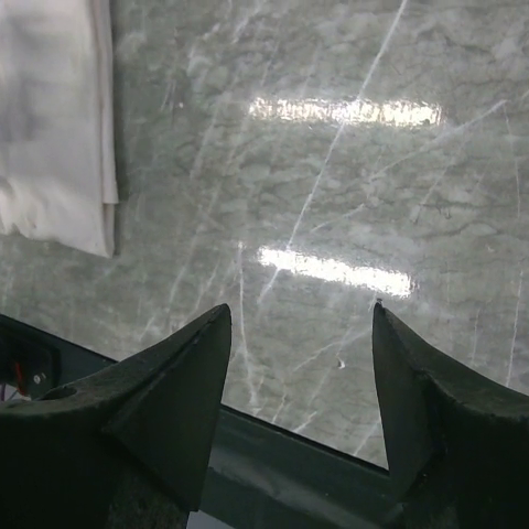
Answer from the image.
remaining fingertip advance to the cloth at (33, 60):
33.6 cm
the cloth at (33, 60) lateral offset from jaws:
27.3 cm to the left
